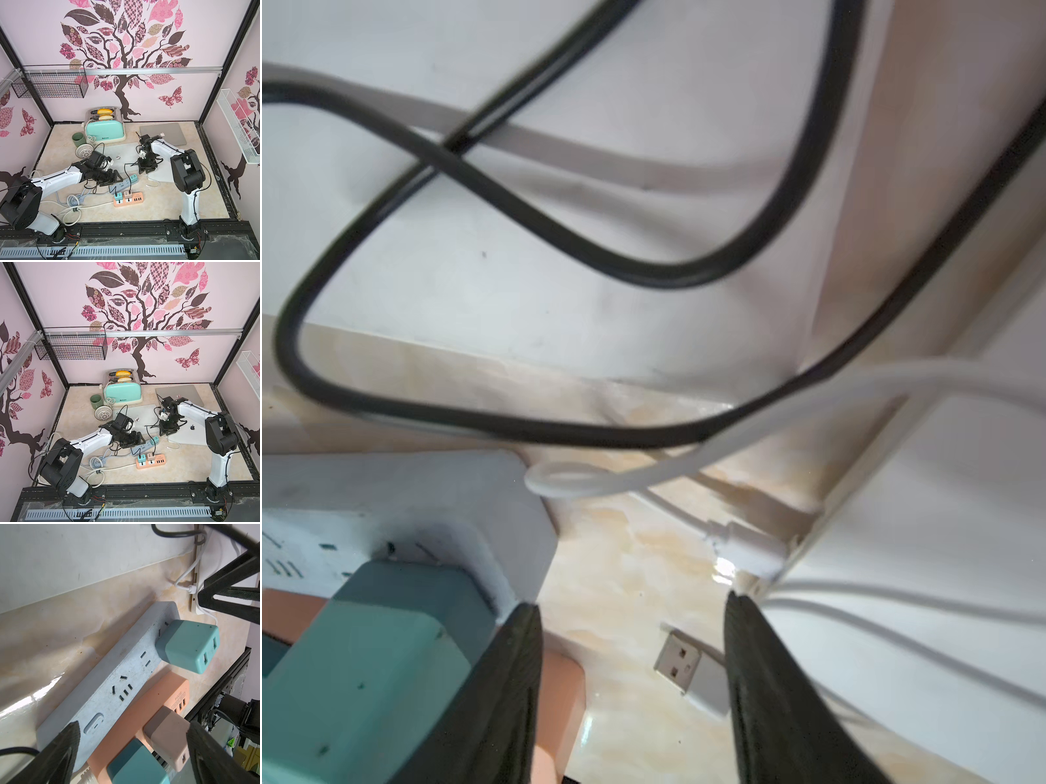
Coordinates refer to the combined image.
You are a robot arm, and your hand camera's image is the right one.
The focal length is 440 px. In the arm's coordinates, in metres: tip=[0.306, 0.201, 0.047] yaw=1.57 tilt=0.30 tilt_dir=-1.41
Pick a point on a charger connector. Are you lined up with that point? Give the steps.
Charger connector: pixel (746, 554)
Spot straight below the gripper: (670, 508)
Gap right in the image ≈ 0.022 m
Gap up in the image ≈ 0.001 m
Image right, in the arm's axes = (cos(yaw), sin(yaw)) = (cos(1.57), sin(1.57)) = (0.001, 1.000)
Image up, in the arm's axes = (-sin(yaw), cos(yaw)) = (-1.000, 0.001)
Move = gap right × image right + gap up × image up = 0.022 × (0.001, 1.000) + 0.001 × (-1.000, 0.001) = (-0.001, 0.022) m
New position = tip + move = (0.306, 0.201) + (-0.001, 0.022) = (0.305, 0.223) m
Length of the move = √((-0.001)² + 0.022²) = 0.022 m
Lined up (within 0.02 m)? 0.022 ≥ 0.02, so no
